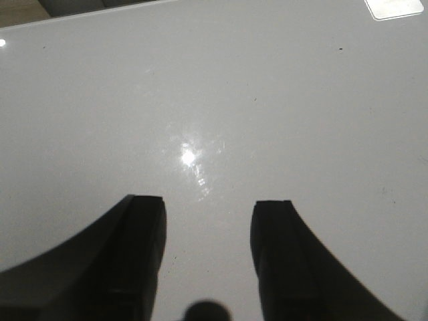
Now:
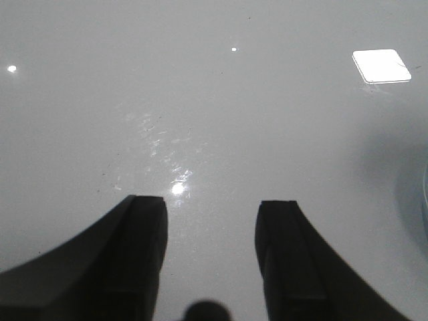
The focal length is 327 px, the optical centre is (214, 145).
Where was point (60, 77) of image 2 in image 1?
[62, 210]
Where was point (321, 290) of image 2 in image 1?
on the gripper
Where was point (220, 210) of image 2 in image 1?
out of view
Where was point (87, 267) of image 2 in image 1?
on the gripper
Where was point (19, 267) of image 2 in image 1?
on the gripper
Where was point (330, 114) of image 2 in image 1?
[350, 240]
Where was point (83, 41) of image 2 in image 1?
[78, 152]
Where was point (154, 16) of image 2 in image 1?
[149, 104]
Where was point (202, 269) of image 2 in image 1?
out of view
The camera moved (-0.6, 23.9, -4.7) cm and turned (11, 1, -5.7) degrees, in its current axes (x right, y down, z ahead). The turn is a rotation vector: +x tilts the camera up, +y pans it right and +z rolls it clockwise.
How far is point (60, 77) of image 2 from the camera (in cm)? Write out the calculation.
Same point in image 1: (62, 210)
Lens distortion: small
With the camera's turn undone = (62, 210) rotated by (-11, -1, 5.7) degrees = (37, 262)
Shift in y = 262 - 77 = 185 px
Pixels from centre = 262 - 145 = 117 px
Depth = (focal length * move down - pixels from centre * move ahead) / shift = (327 * 23.9 - 117 * (-4.7)) / 185 = (7815.3 - (-549.9)) / 185 = 8365.2 / 185 = 45.2 cm
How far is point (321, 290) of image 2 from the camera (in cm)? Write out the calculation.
Same point in image 1: it moves with the camera, so can't triangulate
Depth ≈ 7.2 cm
